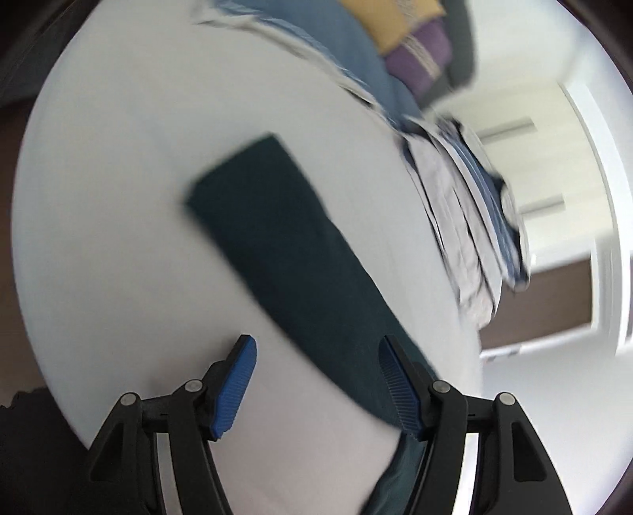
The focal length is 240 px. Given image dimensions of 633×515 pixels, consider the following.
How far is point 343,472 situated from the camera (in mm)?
169

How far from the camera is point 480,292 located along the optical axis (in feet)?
2.360

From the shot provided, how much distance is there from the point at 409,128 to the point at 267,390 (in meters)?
0.845

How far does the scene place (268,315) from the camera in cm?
16.1

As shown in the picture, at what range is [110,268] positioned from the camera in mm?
89

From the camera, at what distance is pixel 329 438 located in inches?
6.67

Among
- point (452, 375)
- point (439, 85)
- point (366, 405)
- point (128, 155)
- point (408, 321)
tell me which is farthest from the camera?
point (439, 85)

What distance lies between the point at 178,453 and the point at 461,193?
2.856ft

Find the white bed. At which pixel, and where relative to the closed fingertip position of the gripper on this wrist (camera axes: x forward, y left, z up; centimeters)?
(119, 178), offset (-3.3, 11.3, 8.8)

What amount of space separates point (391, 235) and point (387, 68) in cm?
77.5

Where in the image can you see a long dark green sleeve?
(285, 242)

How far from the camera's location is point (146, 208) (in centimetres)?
11.1

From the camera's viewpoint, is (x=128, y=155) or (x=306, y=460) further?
(x=306, y=460)

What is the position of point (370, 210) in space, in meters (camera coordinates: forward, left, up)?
(0.362, -0.084, 0.094)

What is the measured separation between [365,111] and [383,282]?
491 mm

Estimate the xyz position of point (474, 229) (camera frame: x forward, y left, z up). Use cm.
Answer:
(68.6, -53.4, 14.3)

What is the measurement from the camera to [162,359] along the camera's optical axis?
0.327ft

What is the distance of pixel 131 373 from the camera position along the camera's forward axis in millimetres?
85

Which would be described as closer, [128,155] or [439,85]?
[128,155]
